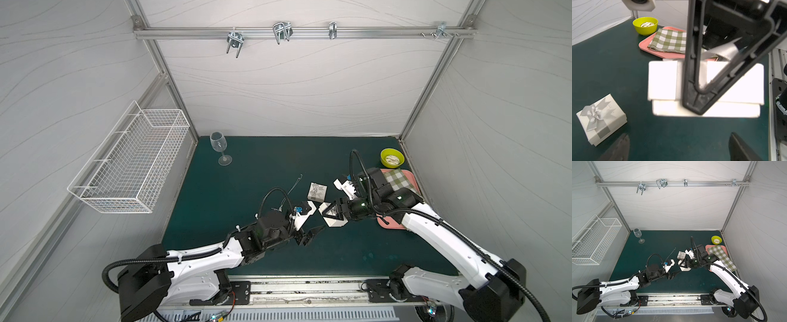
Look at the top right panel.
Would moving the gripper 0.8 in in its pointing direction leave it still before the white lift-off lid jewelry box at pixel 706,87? no
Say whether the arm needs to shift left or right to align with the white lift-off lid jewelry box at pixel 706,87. right
